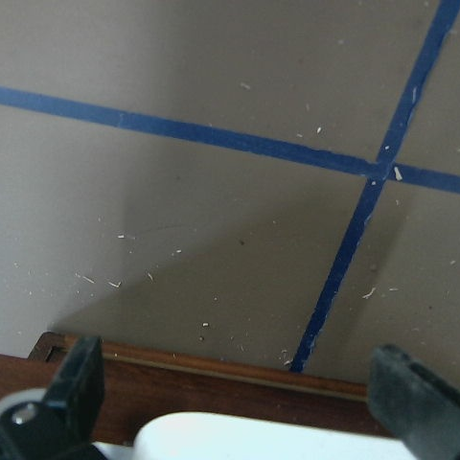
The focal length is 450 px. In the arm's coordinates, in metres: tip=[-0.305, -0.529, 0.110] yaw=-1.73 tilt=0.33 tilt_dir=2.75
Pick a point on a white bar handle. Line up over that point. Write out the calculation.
White bar handle: at (274, 436)
Spot straight below the gripper: (242, 198)
Gap right in the picture ≈ 0.016 m
Gap up in the picture ≈ -0.048 m
Picture right, in the arm's axes = (cos(yaw), sin(yaw)) = (cos(-1.73), sin(-1.73)) = (-0.159, -0.987)
Picture up, in the arm's axes = (-sin(yaw), cos(yaw)) = (0.987, -0.159)
Move = gap right × picture right + gap up × picture up = 0.016 × (-0.159, -0.987) + (-0.048) × (0.987, -0.159) = (-0.050, -0.008) m
Target = tip + move = (-0.305, -0.529) + (-0.050, -0.008) = (-0.355, -0.537) m
Distance to move = √((-0.050)² + (-0.008)²) = 0.051 m
Lined up before moving (within 0.02 m)? 0.051 ≥ 0.02, so no
